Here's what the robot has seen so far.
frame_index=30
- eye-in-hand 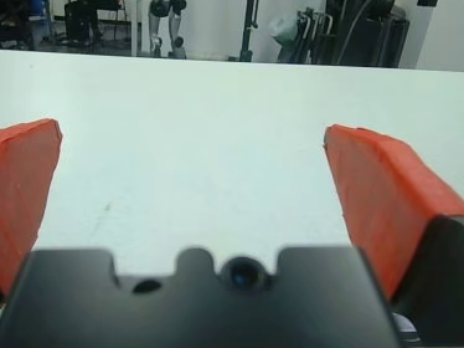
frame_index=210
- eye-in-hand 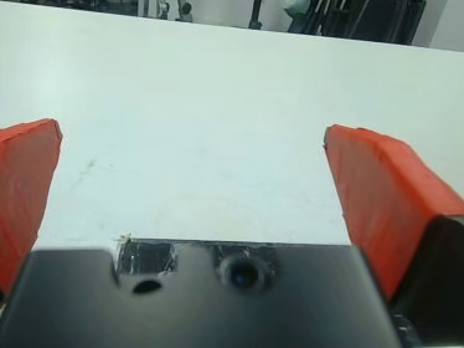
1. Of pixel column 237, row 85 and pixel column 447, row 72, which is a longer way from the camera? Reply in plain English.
Of pixel column 237, row 85 and pixel column 447, row 72, the camera is farther from pixel column 447, row 72.
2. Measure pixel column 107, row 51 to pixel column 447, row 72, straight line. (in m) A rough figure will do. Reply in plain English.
Measured in 3D, the distance from pixel column 107, row 51 to pixel column 447, row 72 is 0.48 meters.
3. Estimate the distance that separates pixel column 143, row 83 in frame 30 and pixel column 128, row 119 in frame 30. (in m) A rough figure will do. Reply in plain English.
Measured in 3D, the distance from pixel column 143, row 83 in frame 30 to pixel column 128, row 119 in frame 30 is 0.14 meters.
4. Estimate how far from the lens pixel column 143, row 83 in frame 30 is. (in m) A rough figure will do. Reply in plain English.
The estimated depth of pixel column 143, row 83 in frame 30 from the camera is 0.50 meters.
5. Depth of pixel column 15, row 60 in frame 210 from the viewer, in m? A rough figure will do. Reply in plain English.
The depth of pixel column 15, row 60 in frame 210 is 0.37 meters.
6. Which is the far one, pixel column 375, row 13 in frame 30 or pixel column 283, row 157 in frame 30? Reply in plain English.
When pixel column 375, row 13 in frame 30 and pixel column 283, row 157 in frame 30 are compared by camera distance, the farther is pixel column 375, row 13 in frame 30.
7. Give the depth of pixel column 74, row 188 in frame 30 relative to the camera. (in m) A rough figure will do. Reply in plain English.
The z-distance from the camera to pixel column 74, row 188 in frame 30 is 0.25 meters.
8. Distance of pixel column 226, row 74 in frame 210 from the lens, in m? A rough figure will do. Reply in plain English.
From the look of it, pixel column 226, row 74 in frame 210 is 0.42 meters from the camera.
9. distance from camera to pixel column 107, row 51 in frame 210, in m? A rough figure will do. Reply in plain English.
In camera coordinates, pixel column 107, row 51 in frame 210 has a depth of 0.44 meters.
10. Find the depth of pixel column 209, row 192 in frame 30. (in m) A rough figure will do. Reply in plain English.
From the look of it, pixel column 209, row 192 in frame 30 is 0.26 meters from the camera.
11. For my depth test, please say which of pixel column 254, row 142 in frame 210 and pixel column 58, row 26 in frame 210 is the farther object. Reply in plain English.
Comparing pixel column 58, row 26 in frame 210 and pixel column 254, row 142 in frame 210, the more distant object is pixel column 58, row 26 in frame 210.
